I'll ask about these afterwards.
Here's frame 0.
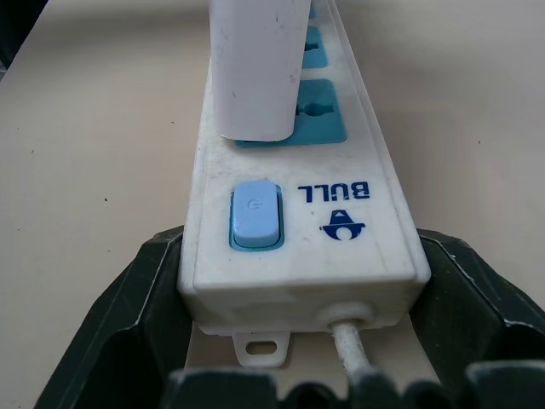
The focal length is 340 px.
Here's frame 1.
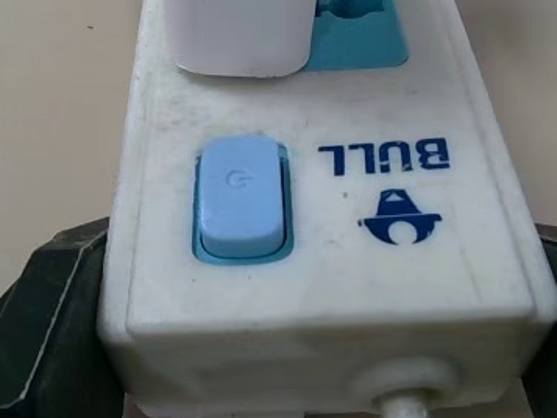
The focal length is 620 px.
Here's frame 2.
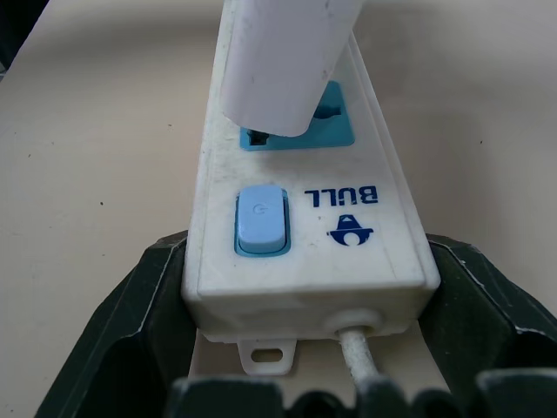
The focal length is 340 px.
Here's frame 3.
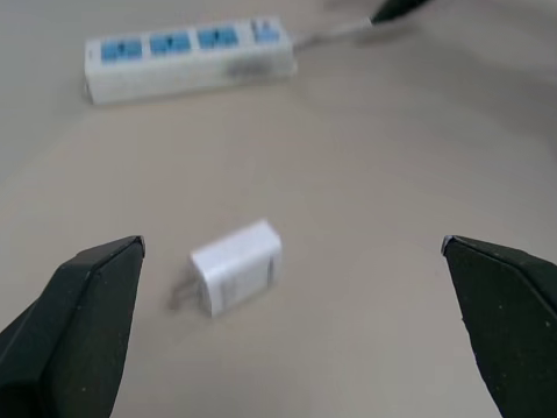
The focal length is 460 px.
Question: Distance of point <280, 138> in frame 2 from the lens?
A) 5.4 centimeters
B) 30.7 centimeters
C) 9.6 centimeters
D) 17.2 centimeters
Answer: C

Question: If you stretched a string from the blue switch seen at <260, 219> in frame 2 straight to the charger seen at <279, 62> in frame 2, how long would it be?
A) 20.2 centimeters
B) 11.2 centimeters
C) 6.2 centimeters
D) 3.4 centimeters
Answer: D

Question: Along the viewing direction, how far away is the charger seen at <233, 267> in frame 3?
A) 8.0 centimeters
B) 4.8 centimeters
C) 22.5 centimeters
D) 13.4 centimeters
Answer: C

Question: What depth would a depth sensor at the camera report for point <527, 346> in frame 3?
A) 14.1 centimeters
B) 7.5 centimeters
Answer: B

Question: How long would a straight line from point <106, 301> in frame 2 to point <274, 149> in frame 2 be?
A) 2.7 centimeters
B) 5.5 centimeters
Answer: B

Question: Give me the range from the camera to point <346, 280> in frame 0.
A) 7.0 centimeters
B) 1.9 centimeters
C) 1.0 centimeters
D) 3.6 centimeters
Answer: A

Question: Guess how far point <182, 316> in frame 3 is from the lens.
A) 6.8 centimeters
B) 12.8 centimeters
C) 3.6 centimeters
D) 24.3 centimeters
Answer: D

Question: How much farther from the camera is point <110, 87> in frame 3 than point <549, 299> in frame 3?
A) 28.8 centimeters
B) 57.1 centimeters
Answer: A

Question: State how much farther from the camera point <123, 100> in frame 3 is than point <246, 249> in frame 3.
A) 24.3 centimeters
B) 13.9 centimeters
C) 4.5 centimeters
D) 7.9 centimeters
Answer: B

